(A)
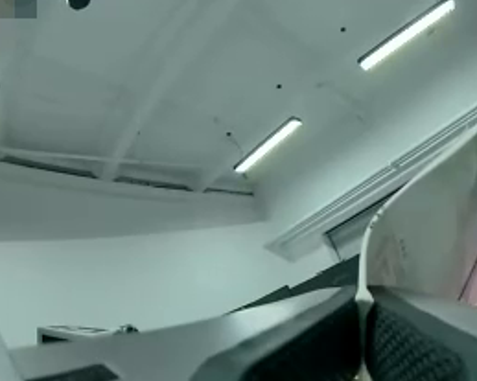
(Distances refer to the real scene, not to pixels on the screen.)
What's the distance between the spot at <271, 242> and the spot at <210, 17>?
327 cm
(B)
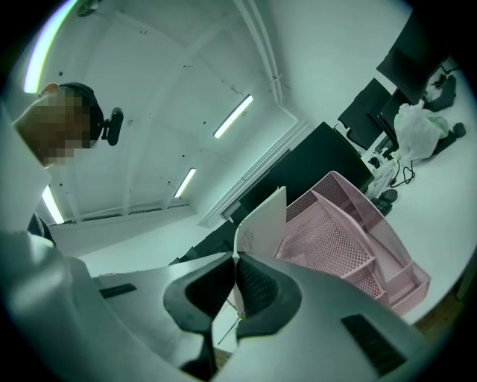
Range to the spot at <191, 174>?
272 cm
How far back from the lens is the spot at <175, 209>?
385 cm
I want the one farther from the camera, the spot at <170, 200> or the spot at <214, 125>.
The spot at <170, 200>
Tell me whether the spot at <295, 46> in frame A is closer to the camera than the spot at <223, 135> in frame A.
Yes
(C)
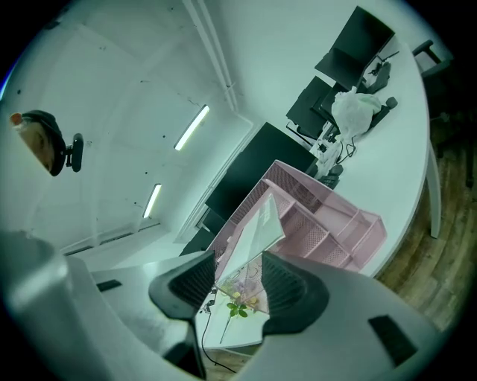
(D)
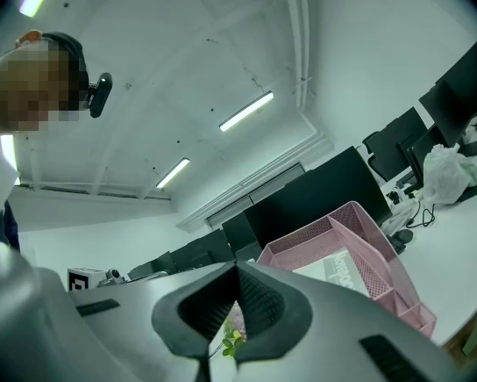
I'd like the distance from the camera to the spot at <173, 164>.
329 cm
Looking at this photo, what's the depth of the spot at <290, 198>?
48 cm
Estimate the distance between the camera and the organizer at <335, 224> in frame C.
29 cm
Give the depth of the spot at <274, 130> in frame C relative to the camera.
50 cm
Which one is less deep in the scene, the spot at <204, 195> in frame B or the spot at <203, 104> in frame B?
The spot at <203, 104> in frame B
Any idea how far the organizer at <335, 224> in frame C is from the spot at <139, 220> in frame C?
425 cm
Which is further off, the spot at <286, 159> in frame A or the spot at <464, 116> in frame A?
The spot at <286, 159> in frame A
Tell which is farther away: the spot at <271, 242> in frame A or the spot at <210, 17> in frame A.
The spot at <271, 242> in frame A
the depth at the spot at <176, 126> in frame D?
238 cm
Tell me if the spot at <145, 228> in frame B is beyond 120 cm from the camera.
Yes
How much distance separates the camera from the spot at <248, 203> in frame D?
372 cm
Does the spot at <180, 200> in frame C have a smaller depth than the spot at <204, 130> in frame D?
No
